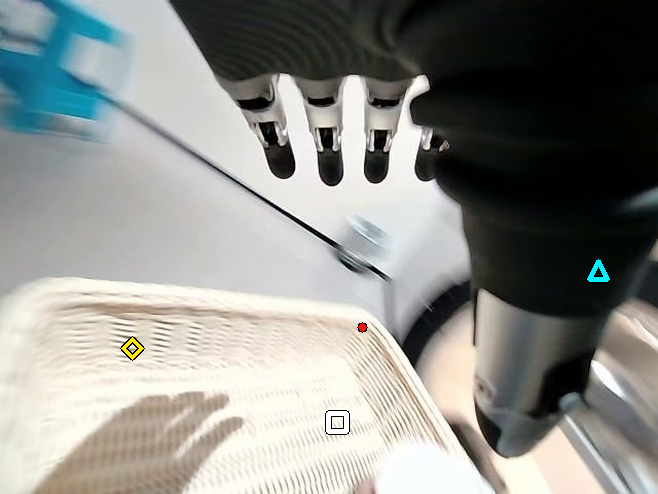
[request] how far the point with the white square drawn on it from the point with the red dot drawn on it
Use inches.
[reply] Approximately 5in.
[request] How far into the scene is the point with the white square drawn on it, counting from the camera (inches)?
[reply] Approximately 14in.
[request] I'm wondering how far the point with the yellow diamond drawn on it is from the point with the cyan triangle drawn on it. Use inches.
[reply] Approximately 12in.
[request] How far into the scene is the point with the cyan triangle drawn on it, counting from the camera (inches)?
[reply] Approximately 2in.
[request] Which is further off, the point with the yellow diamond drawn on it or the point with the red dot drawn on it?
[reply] The point with the red dot drawn on it.
